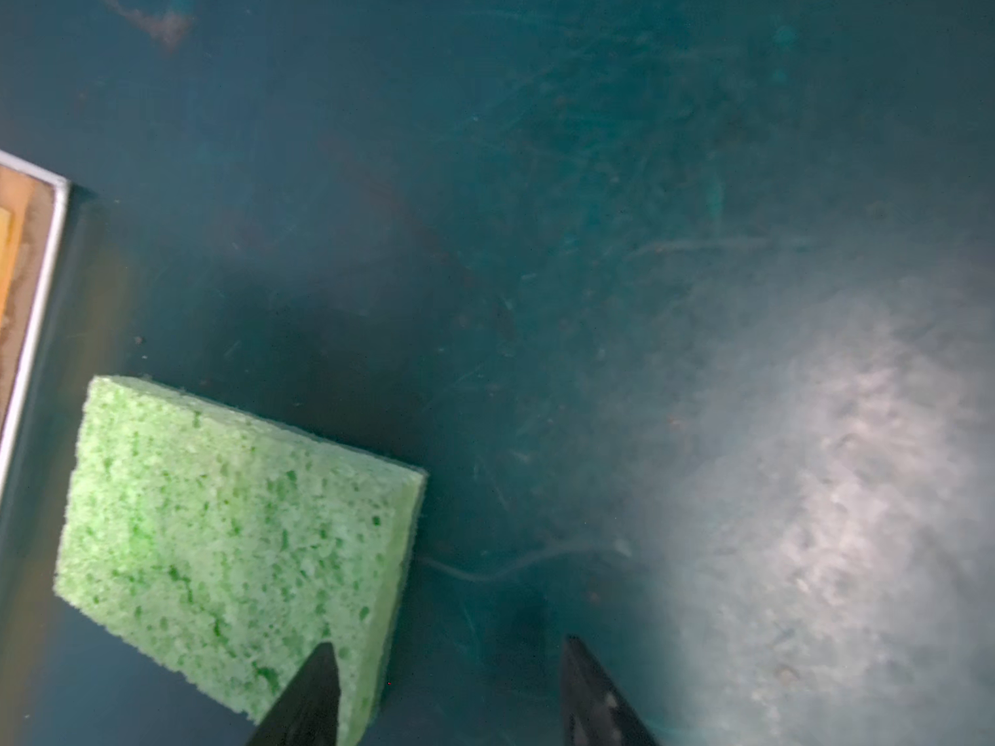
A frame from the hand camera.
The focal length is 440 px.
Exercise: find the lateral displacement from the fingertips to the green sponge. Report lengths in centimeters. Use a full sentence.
Seen from the wrist camera, the green sponge is offset from the fingertips by 5.3 centimetres left.
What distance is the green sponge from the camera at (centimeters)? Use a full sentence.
From the viewpoint of this photo, the green sponge is 11.5 centimetres away.
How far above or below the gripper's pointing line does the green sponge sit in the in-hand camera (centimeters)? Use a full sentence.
The gripper-frame vertical offset from the gripper line to the green sponge comes out to 1.0 centimetres up.
